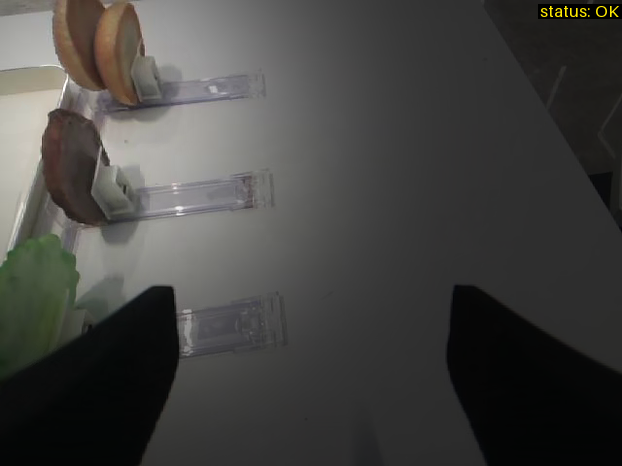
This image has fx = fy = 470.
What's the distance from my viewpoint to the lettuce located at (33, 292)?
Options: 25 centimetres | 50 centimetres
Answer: 25 centimetres
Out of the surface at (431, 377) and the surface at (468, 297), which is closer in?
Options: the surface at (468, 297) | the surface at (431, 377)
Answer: the surface at (468, 297)
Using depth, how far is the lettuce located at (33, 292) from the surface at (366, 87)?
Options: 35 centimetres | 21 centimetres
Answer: 35 centimetres
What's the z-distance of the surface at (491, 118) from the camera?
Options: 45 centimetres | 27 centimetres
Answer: 45 centimetres
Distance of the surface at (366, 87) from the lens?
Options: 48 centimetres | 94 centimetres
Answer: 48 centimetres
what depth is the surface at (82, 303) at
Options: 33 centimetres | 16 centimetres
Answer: 33 centimetres
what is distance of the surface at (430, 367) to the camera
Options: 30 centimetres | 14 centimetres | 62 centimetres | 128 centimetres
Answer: 30 centimetres
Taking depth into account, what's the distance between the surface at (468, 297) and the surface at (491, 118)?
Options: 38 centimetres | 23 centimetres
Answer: 38 centimetres
